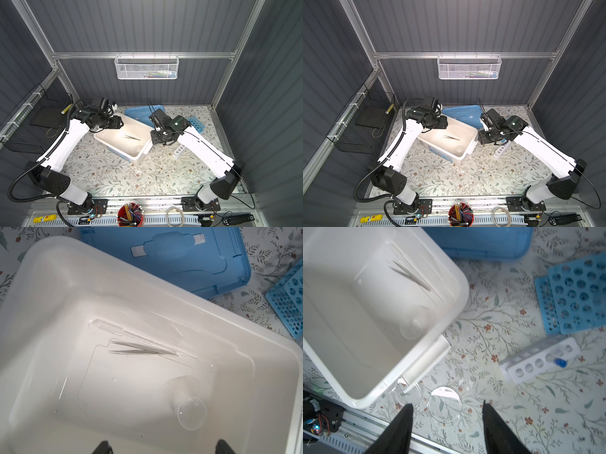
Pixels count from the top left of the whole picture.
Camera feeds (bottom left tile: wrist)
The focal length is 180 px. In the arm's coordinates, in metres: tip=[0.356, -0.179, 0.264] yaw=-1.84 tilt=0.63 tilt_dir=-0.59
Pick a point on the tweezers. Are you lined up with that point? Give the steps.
Tweezers: at (144, 351)
Spot straight below the gripper: (130, 395)
Error right in the picture ≈ 0.024 m
Error up in the picture ≈ 0.078 m
Picture right, in the arm's axes = (cos(yaw), sin(yaw)) = (cos(-1.84), sin(-1.84)) = (-0.266, -0.964)
Picture up, in the arm's axes = (-sin(yaw), cos(yaw)) = (0.964, -0.266)
Move = error right · picture right + error up · picture up = 0.024 · (-0.266, -0.964) + 0.078 · (0.964, -0.266) = (0.069, -0.044) m
Goal = tip + move = (0.356, -0.179) + (0.069, -0.044) = (0.425, -0.223) m
Distance to move = √(0.069² + (-0.044)²) = 0.082 m
Lined up (within 0.02 m)? 0.082 ≥ 0.02, so no
